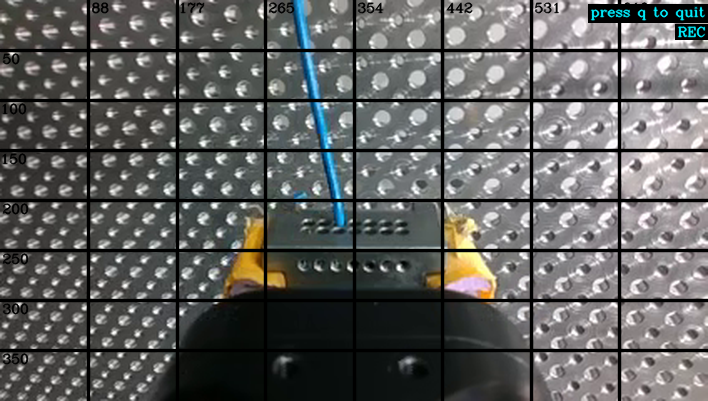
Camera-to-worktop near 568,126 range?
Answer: 0.265m.
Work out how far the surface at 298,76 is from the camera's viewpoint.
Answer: 0.284m.
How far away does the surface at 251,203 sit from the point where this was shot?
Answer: 0.319m.
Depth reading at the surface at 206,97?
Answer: 0.301m.
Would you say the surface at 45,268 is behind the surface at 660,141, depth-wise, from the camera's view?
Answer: Yes.
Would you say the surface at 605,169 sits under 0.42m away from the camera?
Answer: Yes.
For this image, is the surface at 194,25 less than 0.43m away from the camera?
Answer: Yes.
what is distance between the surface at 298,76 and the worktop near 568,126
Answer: 0.149m.
